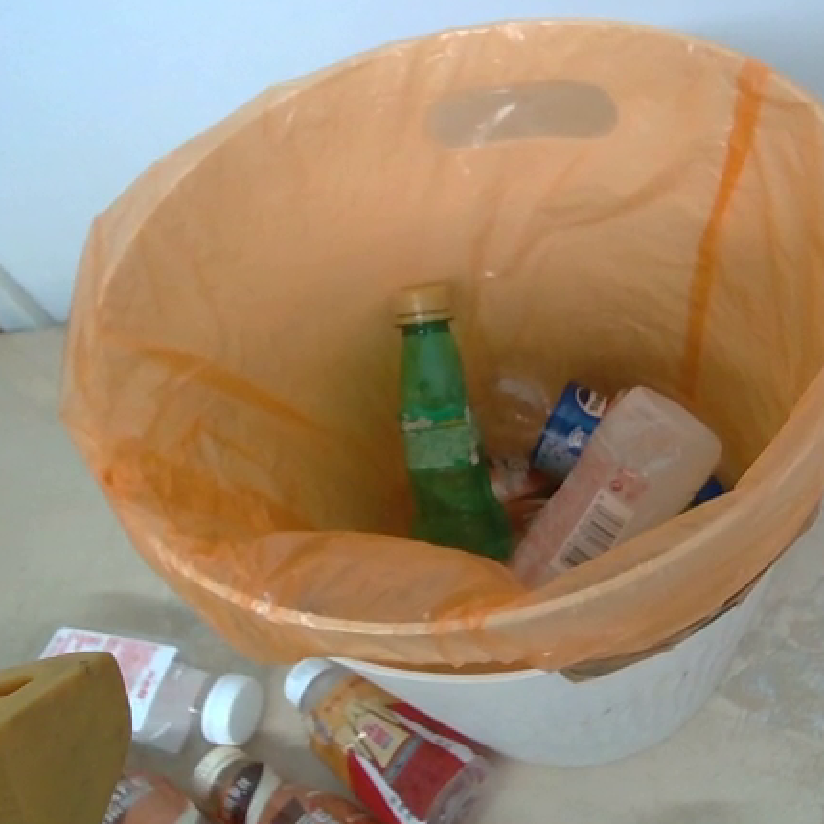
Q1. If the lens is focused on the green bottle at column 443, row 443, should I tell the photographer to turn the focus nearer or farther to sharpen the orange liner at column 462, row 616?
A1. nearer

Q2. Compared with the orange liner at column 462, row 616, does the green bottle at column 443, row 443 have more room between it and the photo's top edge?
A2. no

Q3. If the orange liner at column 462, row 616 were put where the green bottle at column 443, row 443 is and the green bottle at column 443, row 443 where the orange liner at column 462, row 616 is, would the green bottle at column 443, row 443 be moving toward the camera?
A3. yes

